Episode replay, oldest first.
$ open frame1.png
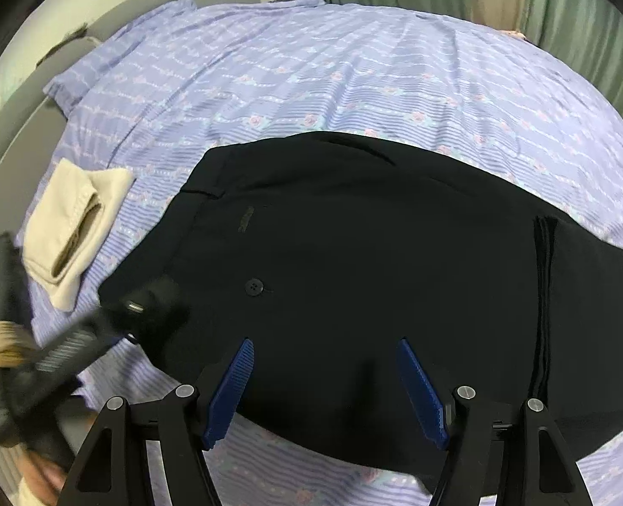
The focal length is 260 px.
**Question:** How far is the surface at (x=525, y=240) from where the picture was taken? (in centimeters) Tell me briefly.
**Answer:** The surface at (x=525, y=240) is at a depth of 17.5 centimeters.

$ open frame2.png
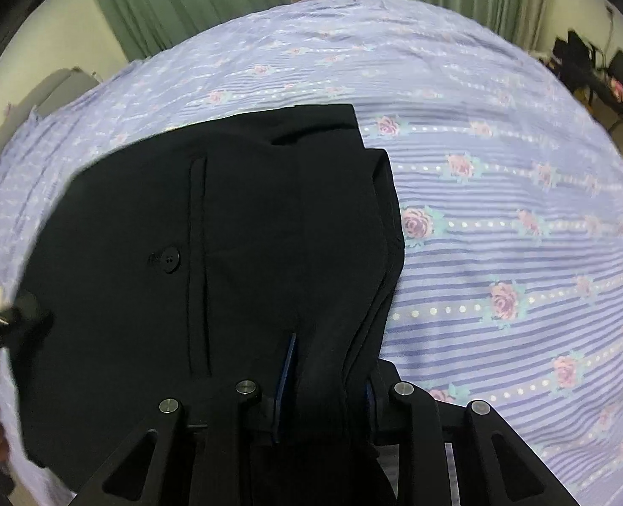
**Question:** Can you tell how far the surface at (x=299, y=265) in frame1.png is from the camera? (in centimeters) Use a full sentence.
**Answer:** The camera depth at the surface at (x=299, y=265) in frame1.png is 20.3 centimeters.

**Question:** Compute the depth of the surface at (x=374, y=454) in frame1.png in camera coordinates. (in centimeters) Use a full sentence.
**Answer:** The distance from the camera to the surface at (x=374, y=454) in frame1.png is 13.7 centimeters.

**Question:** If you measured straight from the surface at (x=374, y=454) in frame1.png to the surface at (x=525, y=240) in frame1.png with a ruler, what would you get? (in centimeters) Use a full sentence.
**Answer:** The segment joining the surface at (x=374, y=454) in frame1.png and the surface at (x=525, y=240) in frame1.png has a length of 21.5 centimeters.

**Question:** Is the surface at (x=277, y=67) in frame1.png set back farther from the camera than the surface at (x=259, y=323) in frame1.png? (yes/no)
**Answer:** Yes.

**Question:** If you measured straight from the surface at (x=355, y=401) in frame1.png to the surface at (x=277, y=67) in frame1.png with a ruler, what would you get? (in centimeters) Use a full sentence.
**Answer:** The direct distance between the surface at (x=355, y=401) in frame1.png and the surface at (x=277, y=67) in frame1.png works out to 50.2 centimeters.

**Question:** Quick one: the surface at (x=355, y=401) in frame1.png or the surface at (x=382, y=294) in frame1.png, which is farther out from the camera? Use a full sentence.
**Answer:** Of the pair the surface at (x=382, y=294) in frame1.png and the surface at (x=355, y=401) in frame1.png, the one farther out is the surface at (x=382, y=294) in frame1.png.

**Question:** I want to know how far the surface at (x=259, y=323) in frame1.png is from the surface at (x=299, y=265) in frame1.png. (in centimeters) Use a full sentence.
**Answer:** The surface at (x=259, y=323) in frame1.png and the surface at (x=299, y=265) in frame1.png sit about 5.5 centimeters from each other.

